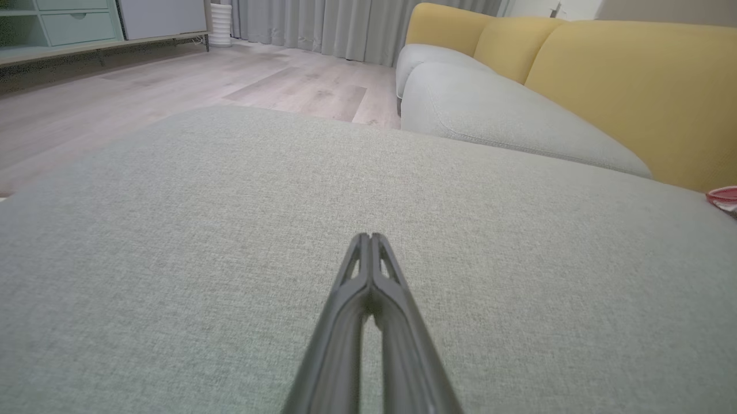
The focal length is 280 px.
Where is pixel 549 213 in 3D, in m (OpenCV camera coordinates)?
(0.175, -0.007, 0.268)

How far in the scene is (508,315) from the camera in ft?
0.57

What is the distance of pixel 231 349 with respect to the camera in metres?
0.14

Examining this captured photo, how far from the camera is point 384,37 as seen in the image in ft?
10.46

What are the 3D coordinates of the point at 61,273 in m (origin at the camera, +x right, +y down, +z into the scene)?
(-0.179, 0.031, 0.155)

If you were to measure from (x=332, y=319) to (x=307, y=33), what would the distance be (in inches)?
153.91

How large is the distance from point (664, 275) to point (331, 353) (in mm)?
303

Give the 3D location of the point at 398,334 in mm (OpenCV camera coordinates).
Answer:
(7, 27, 67)

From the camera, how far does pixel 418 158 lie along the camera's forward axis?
1.080ft

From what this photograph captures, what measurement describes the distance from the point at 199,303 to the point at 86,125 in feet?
4.67

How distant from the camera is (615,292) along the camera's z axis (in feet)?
0.66

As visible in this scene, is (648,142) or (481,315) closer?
(481,315)

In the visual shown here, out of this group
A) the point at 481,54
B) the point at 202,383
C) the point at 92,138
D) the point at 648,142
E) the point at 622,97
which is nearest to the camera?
the point at 202,383

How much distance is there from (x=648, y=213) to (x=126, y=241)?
19.43 inches

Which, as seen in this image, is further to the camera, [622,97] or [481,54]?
[481,54]

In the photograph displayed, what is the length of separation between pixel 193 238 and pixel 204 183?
0.07 metres

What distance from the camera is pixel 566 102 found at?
1.08m

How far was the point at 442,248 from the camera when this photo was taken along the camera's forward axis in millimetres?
211

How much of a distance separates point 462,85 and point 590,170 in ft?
2.01

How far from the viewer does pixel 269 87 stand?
1826mm

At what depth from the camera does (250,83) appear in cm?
181.4

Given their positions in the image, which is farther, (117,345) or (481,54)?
(481,54)

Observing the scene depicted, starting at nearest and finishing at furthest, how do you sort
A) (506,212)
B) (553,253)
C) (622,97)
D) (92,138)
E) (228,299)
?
(228,299) → (553,253) → (506,212) → (622,97) → (92,138)
